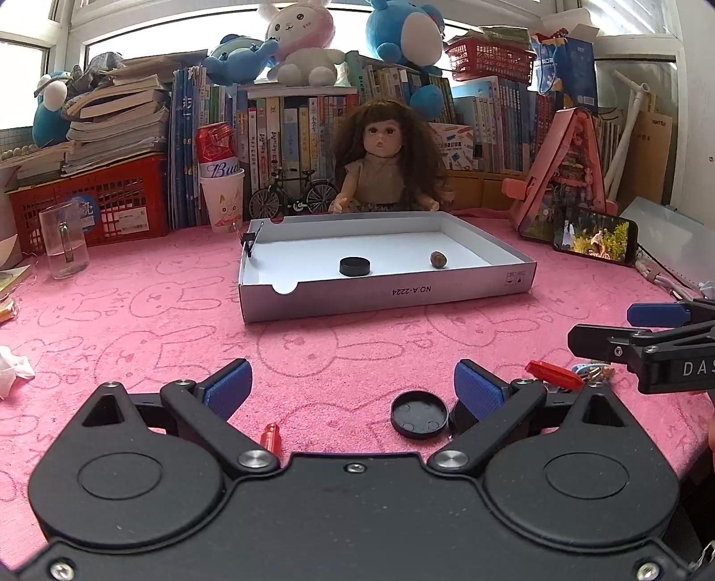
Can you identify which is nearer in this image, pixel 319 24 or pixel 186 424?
pixel 186 424

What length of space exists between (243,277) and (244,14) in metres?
0.716

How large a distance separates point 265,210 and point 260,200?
22 mm

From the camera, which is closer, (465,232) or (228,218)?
(465,232)

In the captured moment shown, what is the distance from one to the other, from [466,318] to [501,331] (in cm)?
3.4

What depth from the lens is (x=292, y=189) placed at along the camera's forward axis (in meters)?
0.604

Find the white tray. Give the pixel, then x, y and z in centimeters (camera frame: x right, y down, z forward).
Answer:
(384, 295), at (2.5, 1.2, 29.0)

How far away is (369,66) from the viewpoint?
1.909 feet

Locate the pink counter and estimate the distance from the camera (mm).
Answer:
(134, 322), 262 mm

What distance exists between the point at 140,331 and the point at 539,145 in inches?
34.74

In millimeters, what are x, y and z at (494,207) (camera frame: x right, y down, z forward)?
(303, -162, 673)

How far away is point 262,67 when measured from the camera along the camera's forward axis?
1.760 feet

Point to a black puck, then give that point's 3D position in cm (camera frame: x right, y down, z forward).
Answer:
(355, 266), at (0.0, -1.7, 35.9)

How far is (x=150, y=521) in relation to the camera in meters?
0.036

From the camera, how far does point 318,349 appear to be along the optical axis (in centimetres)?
24.4

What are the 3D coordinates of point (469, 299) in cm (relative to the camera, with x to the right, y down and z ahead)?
(11.3, 1.7, 31.8)

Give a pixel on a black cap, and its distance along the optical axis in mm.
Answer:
(418, 420), 179 mm

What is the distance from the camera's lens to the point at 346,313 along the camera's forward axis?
11.45 inches

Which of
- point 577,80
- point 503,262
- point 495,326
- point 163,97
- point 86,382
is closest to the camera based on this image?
point 86,382

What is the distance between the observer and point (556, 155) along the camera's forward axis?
0.450 m

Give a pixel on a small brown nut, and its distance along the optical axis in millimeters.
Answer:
[437,258], 387 millimeters

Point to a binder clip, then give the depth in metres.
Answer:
(248, 241), 0.369 metres

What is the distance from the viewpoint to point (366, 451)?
0.161 meters
